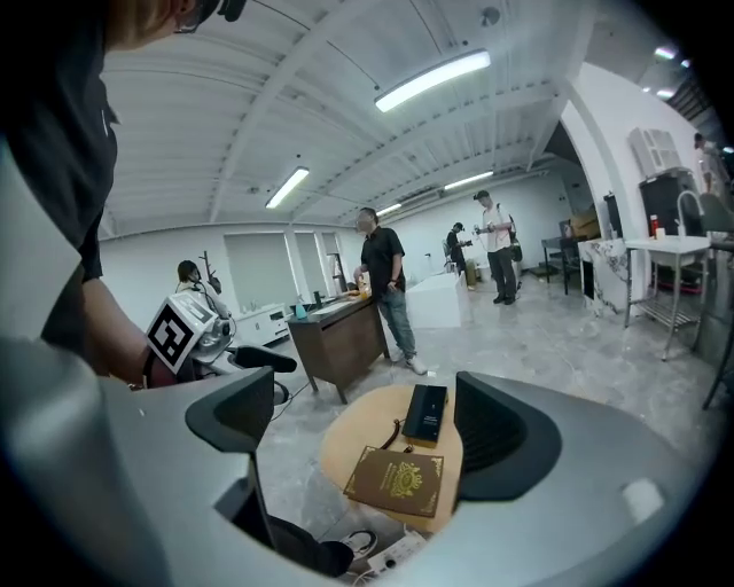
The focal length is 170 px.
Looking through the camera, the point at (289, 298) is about 4.13 m away.
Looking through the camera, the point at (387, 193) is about 4.21 m away.
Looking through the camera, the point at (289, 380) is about 1.83 m away.
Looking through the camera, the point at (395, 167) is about 3.03 m away.
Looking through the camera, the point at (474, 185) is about 3.81 m away.
